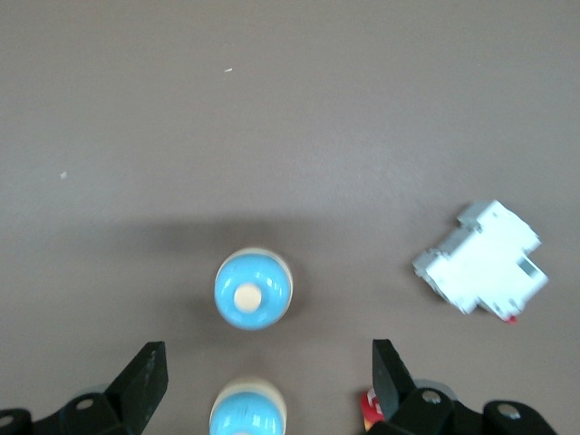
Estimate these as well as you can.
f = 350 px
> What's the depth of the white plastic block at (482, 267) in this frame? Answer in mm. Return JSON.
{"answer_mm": 244}
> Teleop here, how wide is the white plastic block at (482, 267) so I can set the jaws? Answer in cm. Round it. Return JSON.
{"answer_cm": 8}
